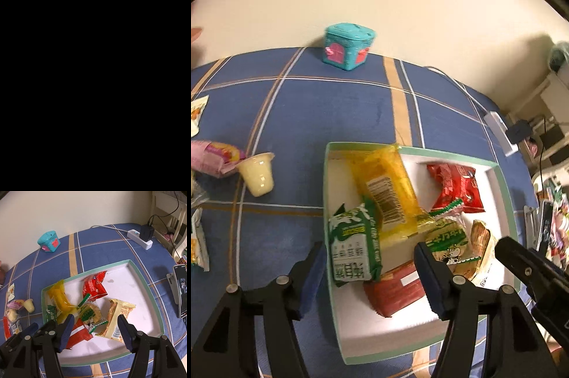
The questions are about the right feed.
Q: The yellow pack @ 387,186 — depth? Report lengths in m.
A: roughly 0.162 m
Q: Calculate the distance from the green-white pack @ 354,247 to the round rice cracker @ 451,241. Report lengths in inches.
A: roughly 4.2 in
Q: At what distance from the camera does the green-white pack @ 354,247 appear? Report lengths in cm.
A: roughly 13.8 cm
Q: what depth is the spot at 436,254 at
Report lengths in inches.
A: roughly 7.0 in
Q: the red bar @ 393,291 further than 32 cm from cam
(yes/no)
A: no
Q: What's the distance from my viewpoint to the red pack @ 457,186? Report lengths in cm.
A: roughly 19.5 cm
